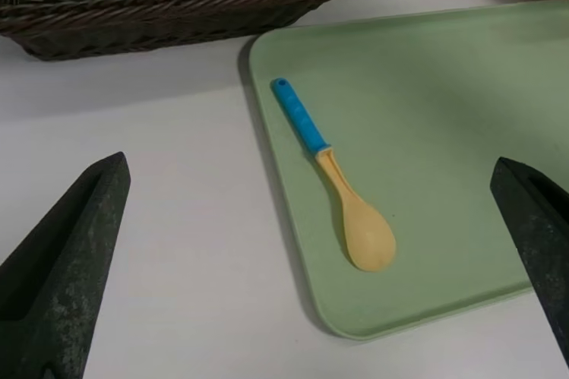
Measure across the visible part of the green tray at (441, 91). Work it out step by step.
Real size ≈ 27.0 cm
Opposite edges: (433, 13), (516, 292)
Apparent size = √((516 − 433)² + (292 − 13)²) = 291 px
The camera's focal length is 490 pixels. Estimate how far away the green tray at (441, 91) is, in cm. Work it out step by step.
Distance = focal length × real size / apparent size = 490 × 27.0 / 291 = 45.5 cm
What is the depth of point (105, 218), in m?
0.105
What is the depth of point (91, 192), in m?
0.105
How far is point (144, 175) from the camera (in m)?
0.381
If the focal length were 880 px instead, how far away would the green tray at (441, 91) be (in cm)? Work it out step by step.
Distance = focal length × real size / apparent size = 880 × 27.0 / 291 = 81.6 cm
